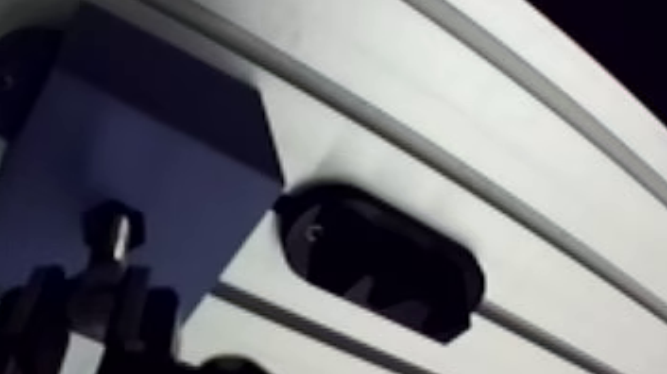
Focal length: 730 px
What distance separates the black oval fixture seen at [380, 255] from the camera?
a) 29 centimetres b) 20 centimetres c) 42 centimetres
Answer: a
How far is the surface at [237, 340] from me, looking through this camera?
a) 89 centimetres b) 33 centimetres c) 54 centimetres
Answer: b
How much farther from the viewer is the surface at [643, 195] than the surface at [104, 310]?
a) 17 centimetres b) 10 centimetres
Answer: a
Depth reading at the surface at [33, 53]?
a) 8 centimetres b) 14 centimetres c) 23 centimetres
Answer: c
